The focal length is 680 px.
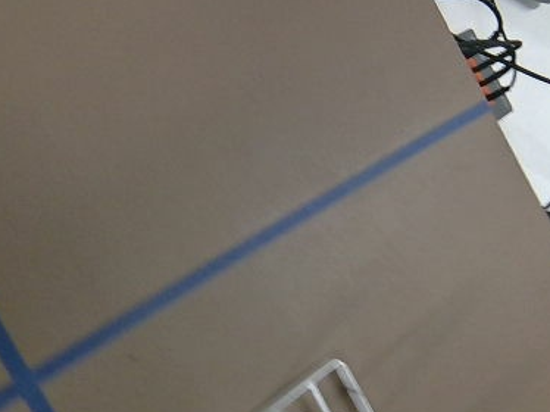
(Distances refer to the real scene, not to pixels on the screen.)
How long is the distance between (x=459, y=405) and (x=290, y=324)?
0.482 ft

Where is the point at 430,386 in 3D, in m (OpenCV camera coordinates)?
(0.111, 0.128, 0.485)

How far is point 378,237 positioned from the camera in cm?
48.7

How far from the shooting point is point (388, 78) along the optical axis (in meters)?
0.512

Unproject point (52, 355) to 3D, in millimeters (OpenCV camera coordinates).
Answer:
(-126, 84, 388)

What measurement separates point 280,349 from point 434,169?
18.4cm

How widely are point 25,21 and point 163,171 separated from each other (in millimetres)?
121

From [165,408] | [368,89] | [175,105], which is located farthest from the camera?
[368,89]

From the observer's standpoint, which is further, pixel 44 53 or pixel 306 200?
pixel 306 200

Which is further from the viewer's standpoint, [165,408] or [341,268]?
[341,268]

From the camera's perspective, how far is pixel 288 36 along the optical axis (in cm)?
48.3

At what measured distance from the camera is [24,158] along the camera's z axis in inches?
15.67

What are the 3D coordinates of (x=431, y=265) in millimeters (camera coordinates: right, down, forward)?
(116, 44, 502)

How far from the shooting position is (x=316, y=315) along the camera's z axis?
45.8cm

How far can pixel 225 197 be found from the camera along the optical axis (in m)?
0.445

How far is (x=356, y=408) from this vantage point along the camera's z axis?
457 mm

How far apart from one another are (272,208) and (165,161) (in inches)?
3.08

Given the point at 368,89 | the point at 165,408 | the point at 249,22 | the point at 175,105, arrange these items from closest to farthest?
the point at 165,408, the point at 175,105, the point at 249,22, the point at 368,89

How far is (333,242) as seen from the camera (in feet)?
1.549

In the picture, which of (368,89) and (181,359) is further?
(368,89)

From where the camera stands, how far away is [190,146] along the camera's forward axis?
44.1cm

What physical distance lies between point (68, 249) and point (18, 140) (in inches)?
2.74

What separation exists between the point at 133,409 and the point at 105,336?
0.046 m
